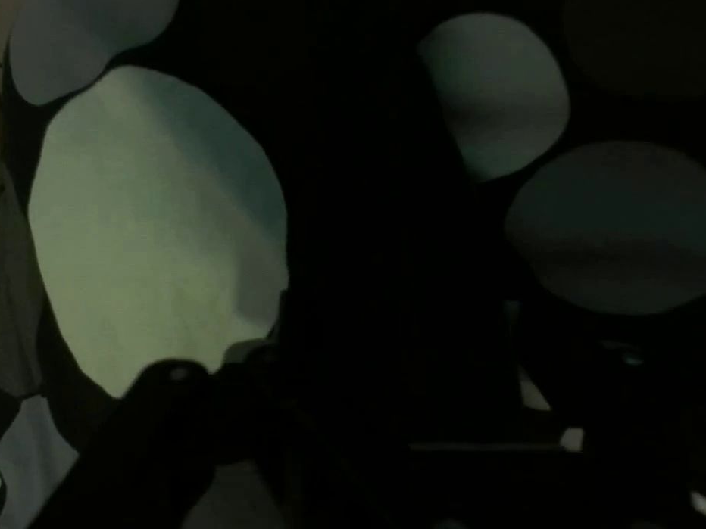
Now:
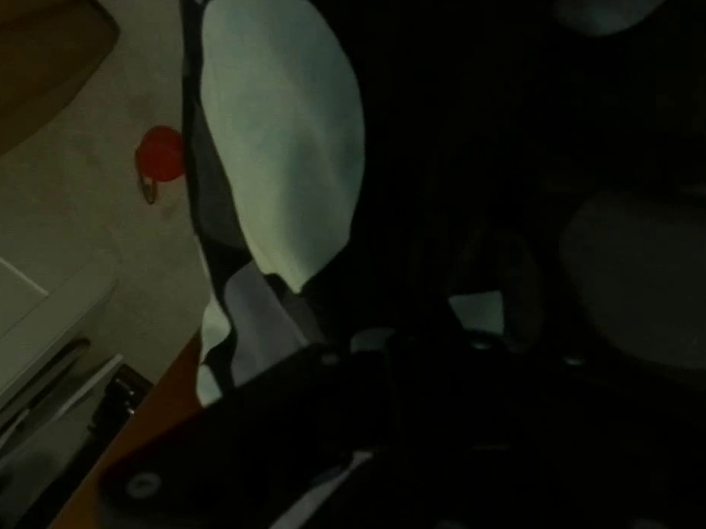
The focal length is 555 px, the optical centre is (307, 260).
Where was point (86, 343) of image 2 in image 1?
out of view
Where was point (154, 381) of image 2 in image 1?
hidden
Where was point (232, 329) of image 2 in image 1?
[2, 485]
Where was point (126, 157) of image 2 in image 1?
hidden
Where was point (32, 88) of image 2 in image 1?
out of view
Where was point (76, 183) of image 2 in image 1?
out of view
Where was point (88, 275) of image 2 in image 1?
out of view
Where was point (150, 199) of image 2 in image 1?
hidden
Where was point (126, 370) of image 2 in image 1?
hidden
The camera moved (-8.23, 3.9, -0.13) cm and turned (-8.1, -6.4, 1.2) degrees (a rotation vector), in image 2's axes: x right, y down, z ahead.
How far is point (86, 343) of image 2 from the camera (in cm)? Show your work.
Match in image 1: out of view, so can't triangulate
Estimated depth ~ 190.6 cm
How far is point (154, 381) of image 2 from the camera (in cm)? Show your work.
Match in image 1: hidden, so can't triangulate
Estimated depth ~ 192.3 cm
